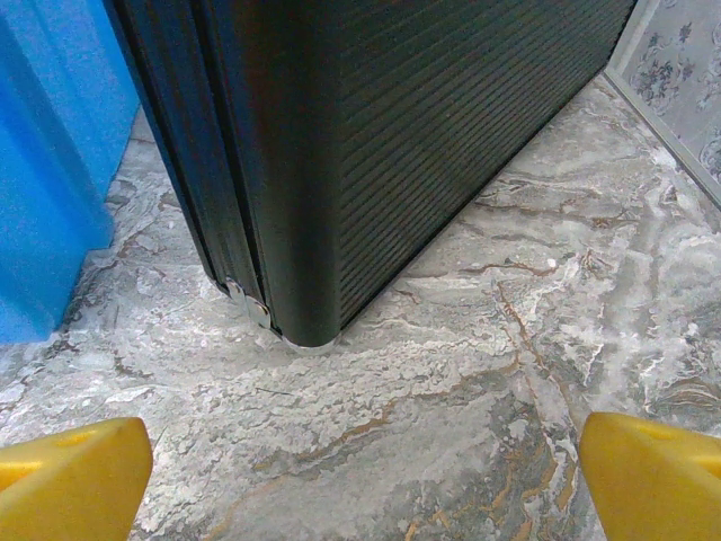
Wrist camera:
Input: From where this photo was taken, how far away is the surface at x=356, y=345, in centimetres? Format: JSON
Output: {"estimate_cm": 17.7}
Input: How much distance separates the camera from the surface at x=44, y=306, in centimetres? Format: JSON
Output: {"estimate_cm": 16.3}
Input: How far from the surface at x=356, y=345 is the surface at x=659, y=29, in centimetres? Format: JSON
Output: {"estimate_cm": 40.2}
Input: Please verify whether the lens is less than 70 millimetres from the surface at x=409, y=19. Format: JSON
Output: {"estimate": false}
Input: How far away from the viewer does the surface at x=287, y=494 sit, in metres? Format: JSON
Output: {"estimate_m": 0.142}
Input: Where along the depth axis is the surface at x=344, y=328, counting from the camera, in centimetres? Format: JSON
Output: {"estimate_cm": 16.2}
